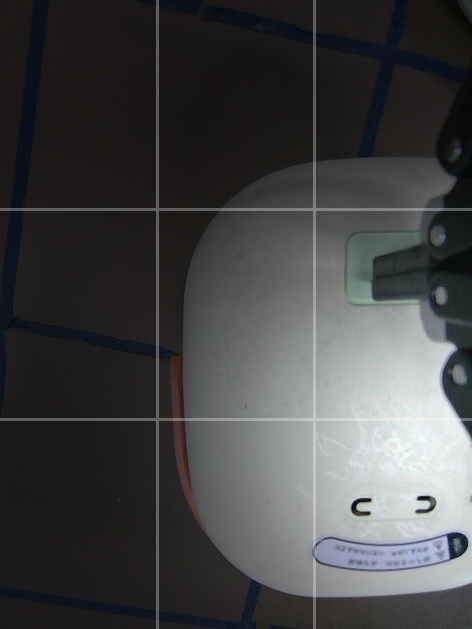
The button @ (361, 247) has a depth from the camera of 0.158 m.
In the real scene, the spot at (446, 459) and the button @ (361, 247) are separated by 0.088 m, point to point.
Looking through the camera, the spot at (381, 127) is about 0.328 m away.
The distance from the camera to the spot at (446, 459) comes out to 0.173 m.
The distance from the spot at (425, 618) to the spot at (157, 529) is 0.266 m.
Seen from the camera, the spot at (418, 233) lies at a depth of 0.157 m.
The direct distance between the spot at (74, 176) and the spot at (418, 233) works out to 0.256 m.
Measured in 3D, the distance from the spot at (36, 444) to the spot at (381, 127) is 0.363 m.
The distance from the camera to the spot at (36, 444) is 0.371 m.
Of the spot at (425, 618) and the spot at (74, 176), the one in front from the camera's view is the spot at (74, 176).
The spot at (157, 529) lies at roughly 0.391 m from the camera.
